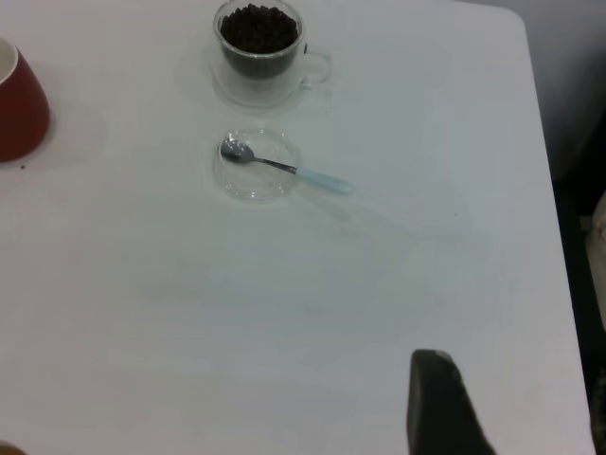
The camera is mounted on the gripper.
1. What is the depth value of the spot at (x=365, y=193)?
Depth: 562 mm.
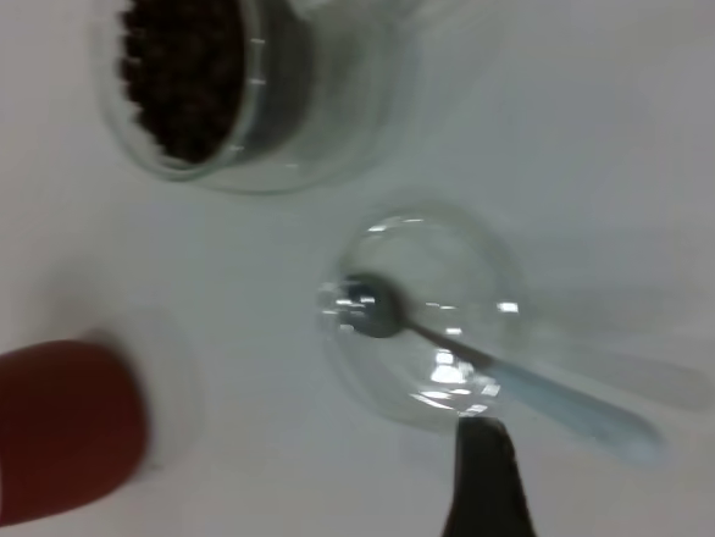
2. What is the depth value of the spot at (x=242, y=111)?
Depth: 245 mm.
